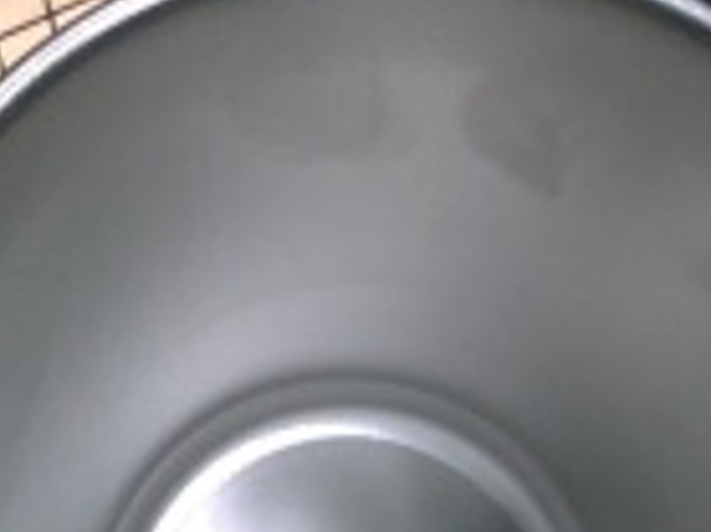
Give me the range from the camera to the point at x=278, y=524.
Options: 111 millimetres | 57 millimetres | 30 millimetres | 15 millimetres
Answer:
111 millimetres
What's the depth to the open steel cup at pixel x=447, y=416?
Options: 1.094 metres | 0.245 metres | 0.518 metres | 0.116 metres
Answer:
0.116 metres
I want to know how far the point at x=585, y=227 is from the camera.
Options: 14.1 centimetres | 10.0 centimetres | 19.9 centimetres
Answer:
10.0 centimetres
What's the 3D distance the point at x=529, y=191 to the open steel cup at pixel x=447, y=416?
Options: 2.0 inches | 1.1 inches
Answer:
1.1 inches
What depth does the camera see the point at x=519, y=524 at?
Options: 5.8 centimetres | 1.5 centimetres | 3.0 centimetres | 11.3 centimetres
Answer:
11.3 centimetres
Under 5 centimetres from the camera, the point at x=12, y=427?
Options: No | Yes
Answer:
No
